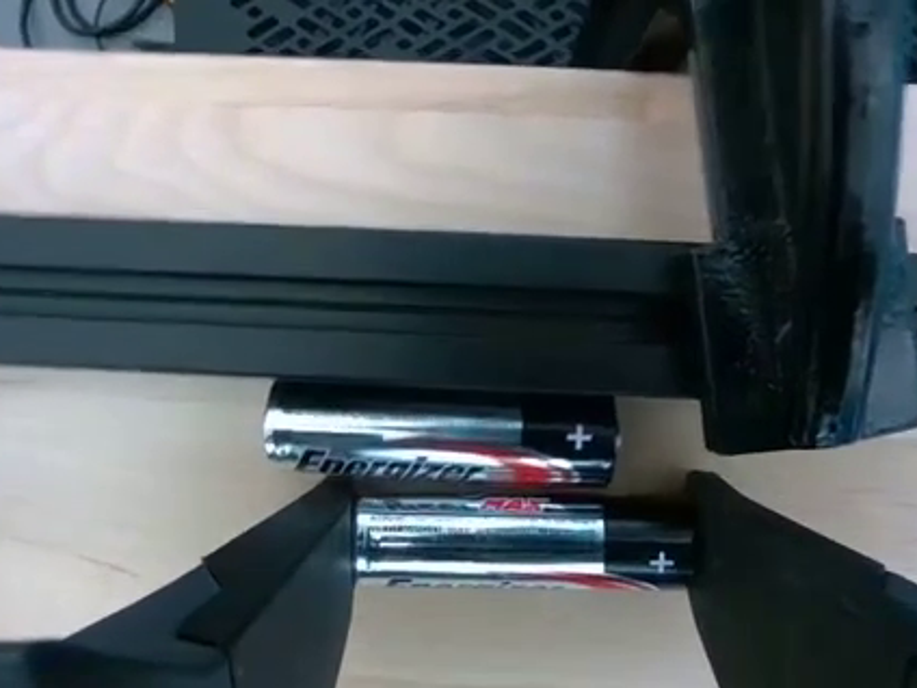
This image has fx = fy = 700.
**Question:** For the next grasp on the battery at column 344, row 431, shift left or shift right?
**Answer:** left

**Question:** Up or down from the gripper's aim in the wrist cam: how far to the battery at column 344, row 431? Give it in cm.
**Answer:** up 2.1 centimetres

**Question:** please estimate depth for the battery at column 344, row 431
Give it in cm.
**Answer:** 8.7 centimetres

